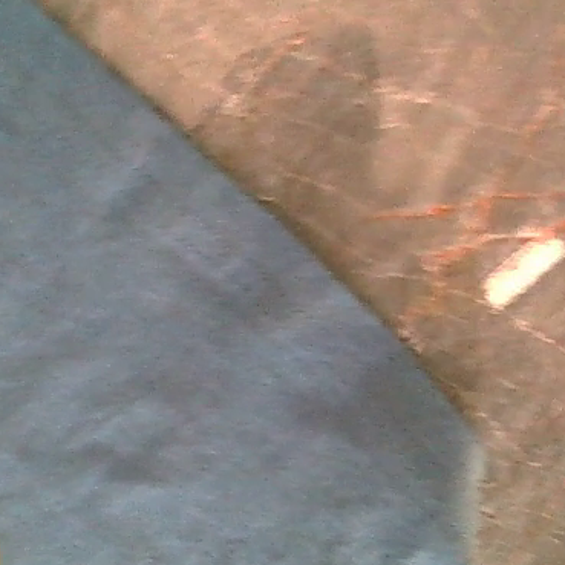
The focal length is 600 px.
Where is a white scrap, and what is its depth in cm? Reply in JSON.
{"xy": [538, 256], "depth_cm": 14.4}
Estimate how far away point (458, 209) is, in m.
0.14
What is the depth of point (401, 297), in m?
0.15
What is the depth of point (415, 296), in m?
0.15
